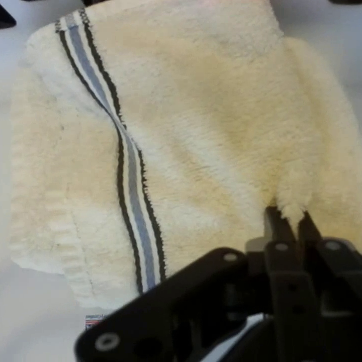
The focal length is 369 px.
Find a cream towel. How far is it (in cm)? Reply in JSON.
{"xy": [209, 125], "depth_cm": 17.1}
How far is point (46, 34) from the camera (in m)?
0.172
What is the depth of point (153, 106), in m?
0.172
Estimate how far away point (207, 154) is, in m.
0.170
